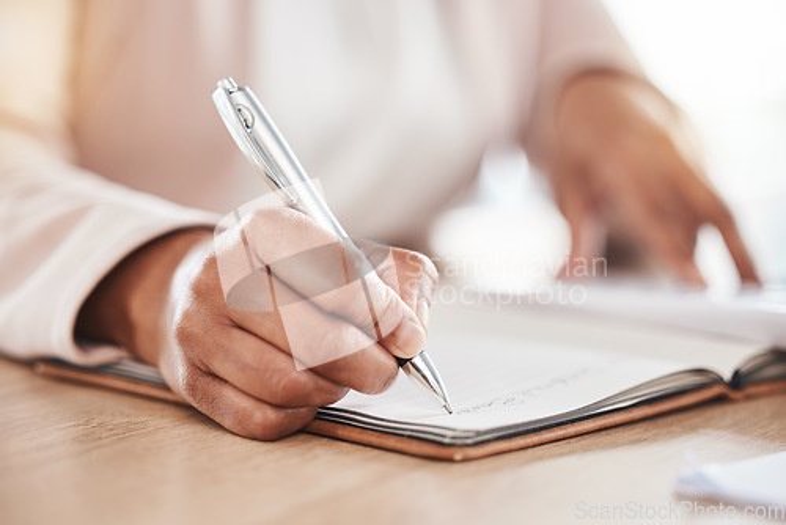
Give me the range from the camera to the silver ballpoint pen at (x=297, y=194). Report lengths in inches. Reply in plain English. 13.3 in.
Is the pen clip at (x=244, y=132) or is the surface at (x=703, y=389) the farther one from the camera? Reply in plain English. The surface at (x=703, y=389) is the farther one.
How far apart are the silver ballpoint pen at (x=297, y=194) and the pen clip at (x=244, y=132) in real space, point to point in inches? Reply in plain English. They're about 1.1 in apart.
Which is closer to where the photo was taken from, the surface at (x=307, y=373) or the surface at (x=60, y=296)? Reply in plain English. The surface at (x=307, y=373) sits closer.
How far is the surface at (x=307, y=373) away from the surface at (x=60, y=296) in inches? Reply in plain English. Just about 5.7 in.
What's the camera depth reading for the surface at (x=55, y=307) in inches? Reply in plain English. Looks like 16.6 in.
